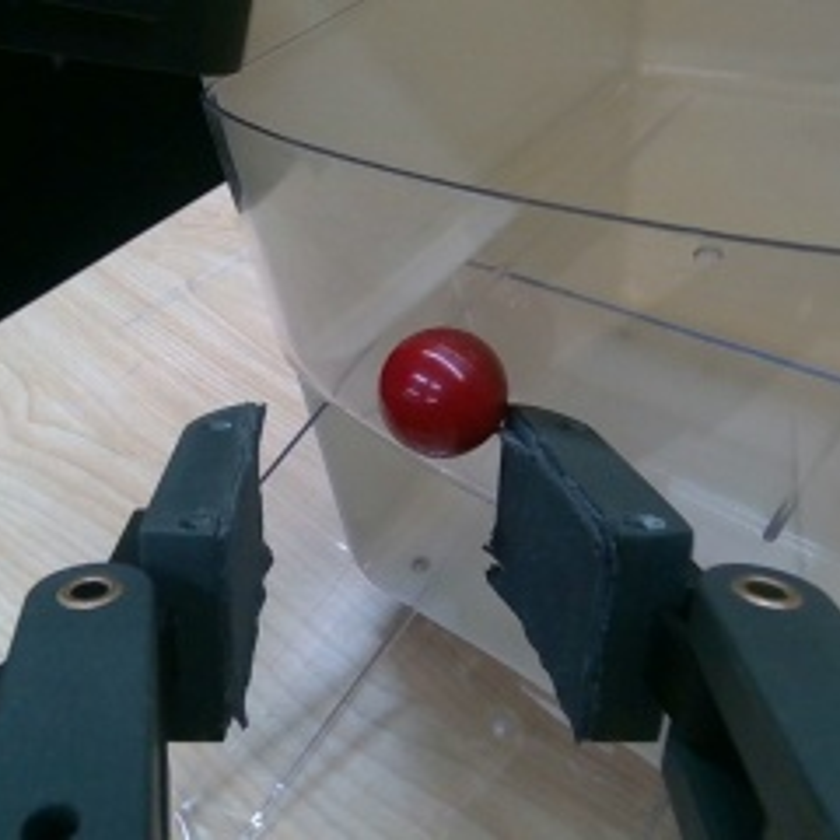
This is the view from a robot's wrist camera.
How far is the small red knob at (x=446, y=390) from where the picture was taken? about 9.6 cm
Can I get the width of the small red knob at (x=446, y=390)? about 1.6 cm
